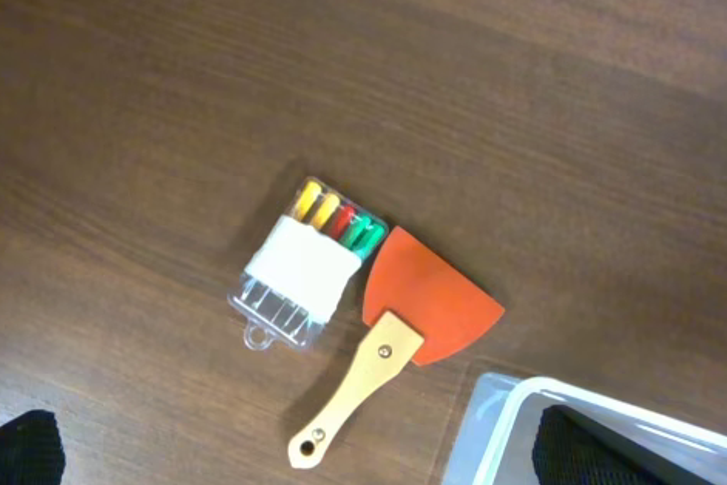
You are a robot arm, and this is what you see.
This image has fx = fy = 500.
the wooden handle @ (391,342) L/R - Right
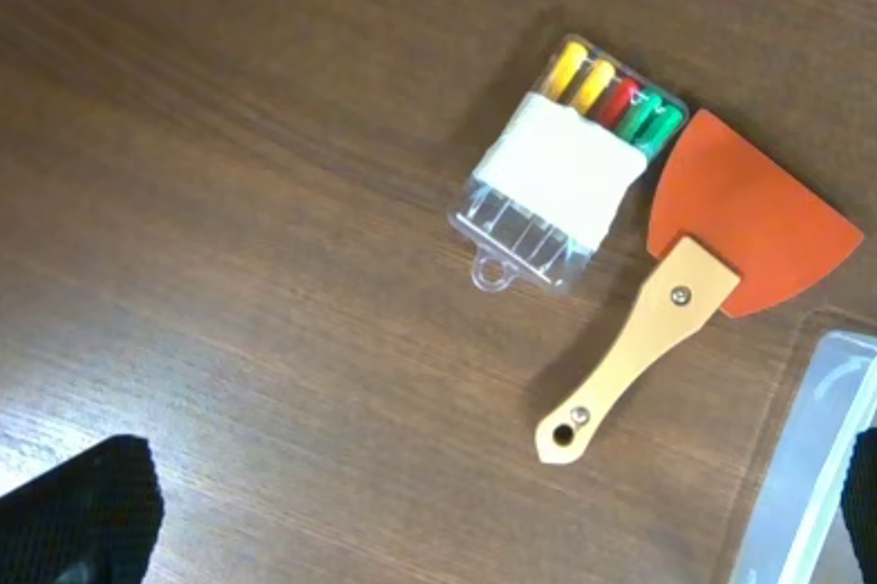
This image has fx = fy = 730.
the wooden handle @ (692,280) L/R - Right
